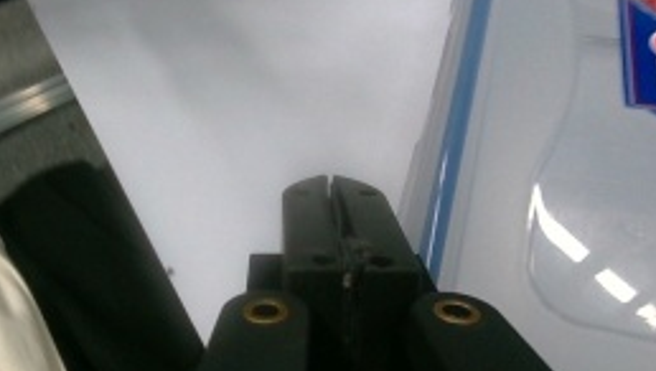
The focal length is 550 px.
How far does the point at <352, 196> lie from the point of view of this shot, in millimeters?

104 mm or so.

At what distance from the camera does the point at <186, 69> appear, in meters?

I'd say 0.245 m.

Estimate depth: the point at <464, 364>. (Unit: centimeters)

The camera is 6.3 cm from the point at <464, 364>.

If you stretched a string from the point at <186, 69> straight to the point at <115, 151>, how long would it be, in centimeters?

About 5.2 cm.

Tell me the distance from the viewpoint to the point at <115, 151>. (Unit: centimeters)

21.7 cm, roughly.

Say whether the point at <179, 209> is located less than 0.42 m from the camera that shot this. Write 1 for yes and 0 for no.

1

